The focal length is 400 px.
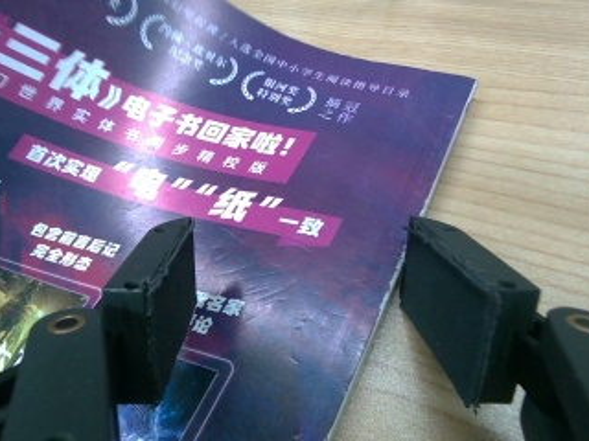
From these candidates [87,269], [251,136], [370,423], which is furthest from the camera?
[251,136]

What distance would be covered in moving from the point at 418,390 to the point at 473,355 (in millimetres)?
34

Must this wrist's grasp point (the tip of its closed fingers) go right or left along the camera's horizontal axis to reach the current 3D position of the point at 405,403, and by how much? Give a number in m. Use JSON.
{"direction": "right", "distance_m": 0.025}

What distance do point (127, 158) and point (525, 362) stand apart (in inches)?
5.13

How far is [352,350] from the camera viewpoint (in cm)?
9.6

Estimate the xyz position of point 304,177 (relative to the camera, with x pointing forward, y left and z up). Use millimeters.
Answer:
(125, -3, 13)

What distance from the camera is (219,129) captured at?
14.2cm

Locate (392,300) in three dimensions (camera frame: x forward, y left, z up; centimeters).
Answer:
(10.9, -2.6, -2.1)

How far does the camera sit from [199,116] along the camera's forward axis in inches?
5.79

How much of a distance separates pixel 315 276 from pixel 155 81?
106 mm

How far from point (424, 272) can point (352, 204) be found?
0.038m

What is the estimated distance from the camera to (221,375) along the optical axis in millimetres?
96

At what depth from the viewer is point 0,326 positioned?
110 mm

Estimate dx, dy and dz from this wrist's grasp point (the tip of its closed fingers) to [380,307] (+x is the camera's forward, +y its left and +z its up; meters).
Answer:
(-0.012, -0.020, -0.013)

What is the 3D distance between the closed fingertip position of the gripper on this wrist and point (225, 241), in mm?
21

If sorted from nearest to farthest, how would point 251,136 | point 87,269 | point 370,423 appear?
point 370,423 → point 87,269 → point 251,136

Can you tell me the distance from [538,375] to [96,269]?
0.111m

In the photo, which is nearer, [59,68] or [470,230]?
[470,230]

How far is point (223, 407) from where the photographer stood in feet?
0.301

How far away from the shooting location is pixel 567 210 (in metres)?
0.117

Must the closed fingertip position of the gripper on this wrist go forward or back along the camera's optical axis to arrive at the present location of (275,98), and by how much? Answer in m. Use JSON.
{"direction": "forward", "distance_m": 0.034}

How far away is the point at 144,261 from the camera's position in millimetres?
73

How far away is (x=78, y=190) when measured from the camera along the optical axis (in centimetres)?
13.5

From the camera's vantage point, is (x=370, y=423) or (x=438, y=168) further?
(x=438, y=168)

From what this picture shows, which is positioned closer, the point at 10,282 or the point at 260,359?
the point at 260,359

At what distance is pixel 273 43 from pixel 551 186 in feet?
0.373

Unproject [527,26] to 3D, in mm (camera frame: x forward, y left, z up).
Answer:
(162, -91, 76)
